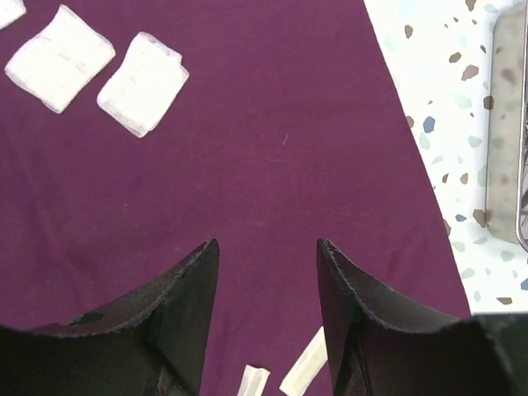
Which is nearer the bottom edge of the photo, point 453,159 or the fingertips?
The fingertips
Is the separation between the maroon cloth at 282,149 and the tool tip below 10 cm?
No
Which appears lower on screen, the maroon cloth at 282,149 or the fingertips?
The fingertips
